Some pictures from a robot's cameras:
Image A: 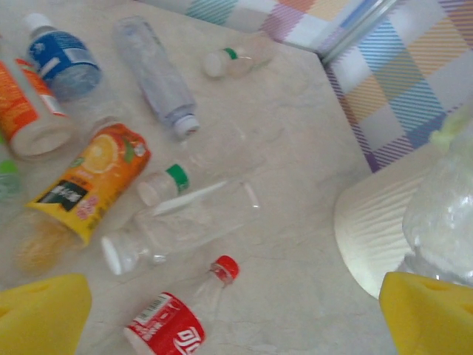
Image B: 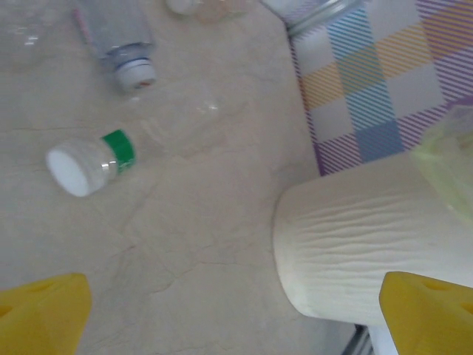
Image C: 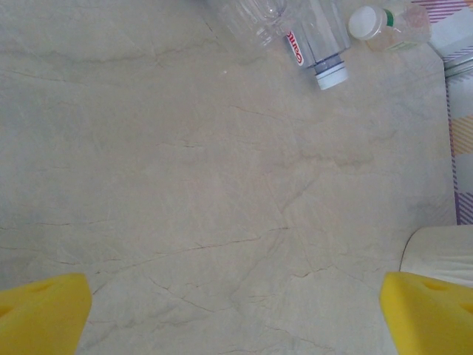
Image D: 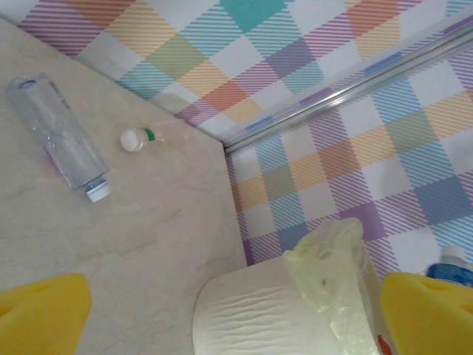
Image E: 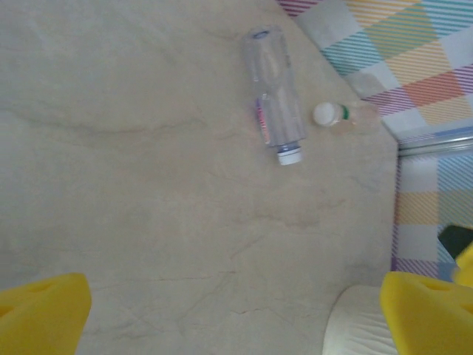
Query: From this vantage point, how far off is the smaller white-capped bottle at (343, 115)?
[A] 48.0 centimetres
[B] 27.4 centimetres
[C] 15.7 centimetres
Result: A
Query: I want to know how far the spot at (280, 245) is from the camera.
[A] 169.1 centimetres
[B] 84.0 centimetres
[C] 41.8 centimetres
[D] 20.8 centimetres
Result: C
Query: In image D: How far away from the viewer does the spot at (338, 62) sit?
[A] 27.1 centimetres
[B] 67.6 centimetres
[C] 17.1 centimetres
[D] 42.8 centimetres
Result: B
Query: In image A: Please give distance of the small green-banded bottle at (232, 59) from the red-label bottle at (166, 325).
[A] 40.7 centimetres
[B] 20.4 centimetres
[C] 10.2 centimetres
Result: A
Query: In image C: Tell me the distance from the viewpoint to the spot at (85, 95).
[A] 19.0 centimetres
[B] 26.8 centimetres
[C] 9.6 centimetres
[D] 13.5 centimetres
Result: A
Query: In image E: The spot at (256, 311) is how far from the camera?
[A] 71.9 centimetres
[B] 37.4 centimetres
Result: B
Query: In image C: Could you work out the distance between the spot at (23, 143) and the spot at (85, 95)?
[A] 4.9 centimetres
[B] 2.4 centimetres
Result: A
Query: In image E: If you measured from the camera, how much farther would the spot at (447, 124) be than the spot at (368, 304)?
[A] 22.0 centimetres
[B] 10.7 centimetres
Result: A
